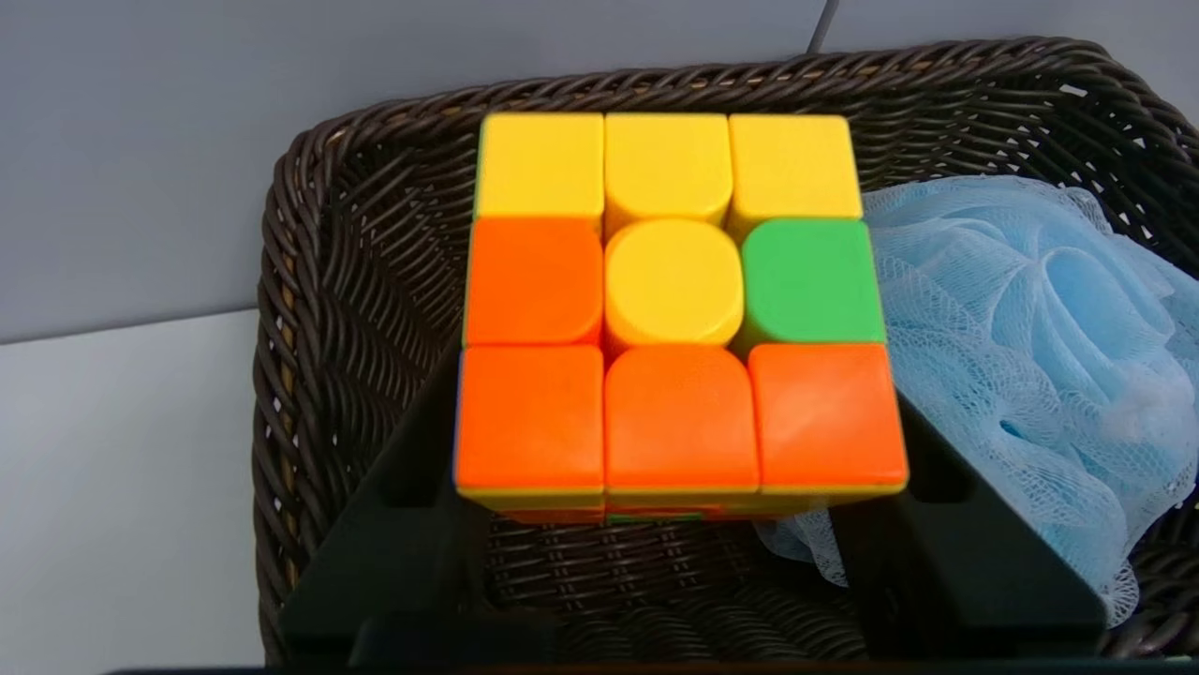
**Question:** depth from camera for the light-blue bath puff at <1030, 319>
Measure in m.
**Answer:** Close to 0.147 m.

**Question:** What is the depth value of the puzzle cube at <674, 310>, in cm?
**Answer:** Somewhere near 8.3 cm.

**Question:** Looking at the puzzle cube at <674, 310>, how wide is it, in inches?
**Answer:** Close to 0.8 in.

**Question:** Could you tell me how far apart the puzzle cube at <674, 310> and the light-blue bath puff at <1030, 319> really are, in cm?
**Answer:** I'd say 11.5 cm.

